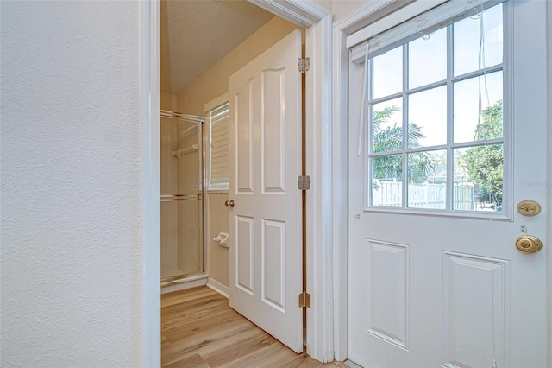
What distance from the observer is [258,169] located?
1.87m

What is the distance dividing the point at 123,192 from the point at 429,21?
1426 millimetres

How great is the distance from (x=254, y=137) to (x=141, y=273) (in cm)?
120

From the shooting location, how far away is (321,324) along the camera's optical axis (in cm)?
149

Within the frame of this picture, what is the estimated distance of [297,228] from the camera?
5.22 feet

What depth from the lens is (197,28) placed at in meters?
2.14

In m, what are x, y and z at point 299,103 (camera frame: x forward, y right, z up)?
(1.58, 0.14, 0.48)

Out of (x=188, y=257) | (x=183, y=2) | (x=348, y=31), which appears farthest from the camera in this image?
(x=188, y=257)

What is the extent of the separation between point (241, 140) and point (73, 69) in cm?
126

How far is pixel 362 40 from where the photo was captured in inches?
54.5

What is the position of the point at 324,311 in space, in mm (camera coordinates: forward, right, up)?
(1482, 273, -713)

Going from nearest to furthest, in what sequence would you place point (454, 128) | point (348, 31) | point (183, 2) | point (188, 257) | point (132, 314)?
point (132, 314) → point (454, 128) → point (348, 31) → point (183, 2) → point (188, 257)

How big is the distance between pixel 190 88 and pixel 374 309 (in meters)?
3.13

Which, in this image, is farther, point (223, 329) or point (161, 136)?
point (161, 136)

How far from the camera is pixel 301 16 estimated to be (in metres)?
1.45

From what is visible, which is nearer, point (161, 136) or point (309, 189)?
point (309, 189)

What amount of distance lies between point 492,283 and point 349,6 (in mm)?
1475

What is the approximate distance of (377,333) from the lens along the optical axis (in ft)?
4.57

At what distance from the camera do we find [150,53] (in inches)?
38.0

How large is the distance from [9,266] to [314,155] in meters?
1.31

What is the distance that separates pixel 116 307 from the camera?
0.92m

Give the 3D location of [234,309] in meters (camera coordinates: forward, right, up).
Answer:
(2.18, -0.34, -1.03)

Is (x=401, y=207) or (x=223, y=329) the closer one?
(x=401, y=207)
